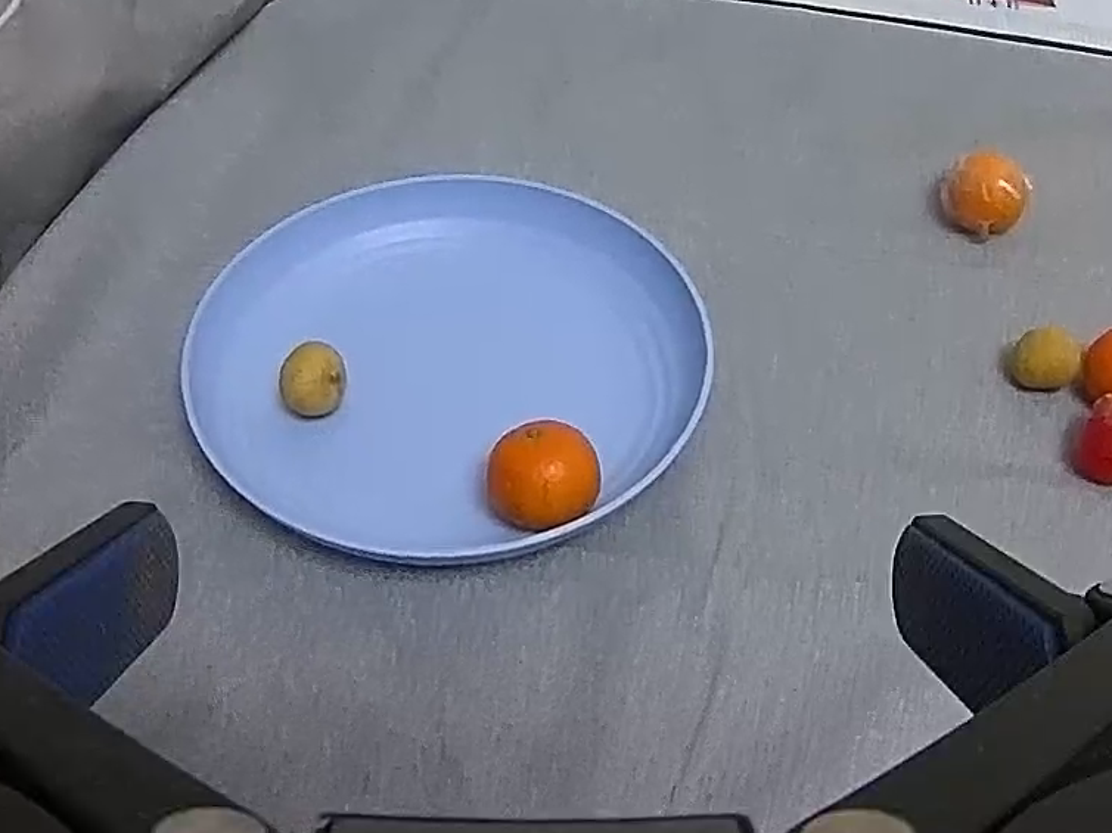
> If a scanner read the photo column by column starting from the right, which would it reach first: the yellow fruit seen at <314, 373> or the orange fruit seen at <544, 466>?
The orange fruit.
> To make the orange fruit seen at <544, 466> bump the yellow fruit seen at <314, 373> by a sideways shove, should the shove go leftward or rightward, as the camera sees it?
Leftward.
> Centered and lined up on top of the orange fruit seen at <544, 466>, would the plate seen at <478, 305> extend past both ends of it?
Yes.
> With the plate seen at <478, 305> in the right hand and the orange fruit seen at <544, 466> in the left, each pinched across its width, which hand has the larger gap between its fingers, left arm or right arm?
Right arm.
